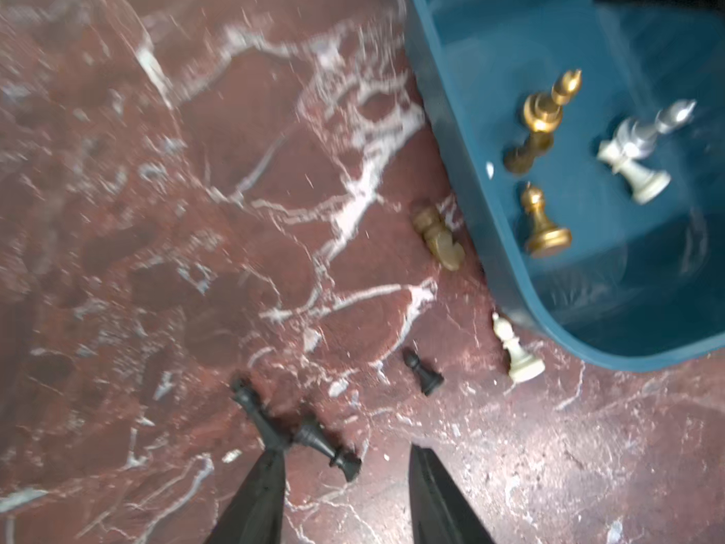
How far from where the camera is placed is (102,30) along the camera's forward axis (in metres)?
0.227

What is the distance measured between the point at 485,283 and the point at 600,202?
89 mm

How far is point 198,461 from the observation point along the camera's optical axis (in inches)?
8.07

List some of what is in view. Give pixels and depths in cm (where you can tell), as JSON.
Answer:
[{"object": "black pawn", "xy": [426, 371], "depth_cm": 21.0}, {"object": "box", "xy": [468, 172]}]

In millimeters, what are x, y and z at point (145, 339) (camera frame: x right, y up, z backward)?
(-135, -39, -210)

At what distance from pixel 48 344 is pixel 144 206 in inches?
3.88

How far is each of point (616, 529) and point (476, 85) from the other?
0.877 feet

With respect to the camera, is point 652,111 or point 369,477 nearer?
point 369,477

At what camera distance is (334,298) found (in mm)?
218

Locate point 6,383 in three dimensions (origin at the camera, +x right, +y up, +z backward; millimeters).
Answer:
(-219, -64, -203)

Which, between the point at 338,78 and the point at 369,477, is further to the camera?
the point at 338,78

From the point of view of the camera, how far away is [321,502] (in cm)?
20.7

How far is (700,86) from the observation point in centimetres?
22.1

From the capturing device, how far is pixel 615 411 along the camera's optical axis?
0.220 meters

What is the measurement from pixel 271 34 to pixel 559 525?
34.2 cm

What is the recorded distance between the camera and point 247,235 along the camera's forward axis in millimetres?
219

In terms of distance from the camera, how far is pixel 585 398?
22.0 cm
